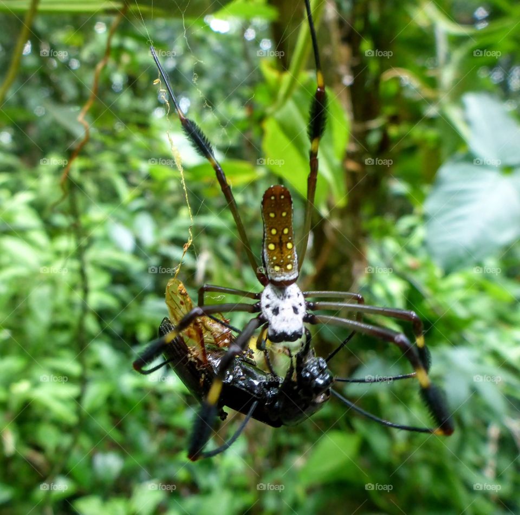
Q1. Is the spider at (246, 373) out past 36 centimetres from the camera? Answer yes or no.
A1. No.

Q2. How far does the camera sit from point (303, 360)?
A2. 14.4 centimetres.

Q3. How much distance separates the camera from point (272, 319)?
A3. 14.4 centimetres.

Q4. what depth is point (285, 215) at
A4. 15.2 centimetres.

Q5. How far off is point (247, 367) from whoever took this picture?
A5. 15.1 centimetres.

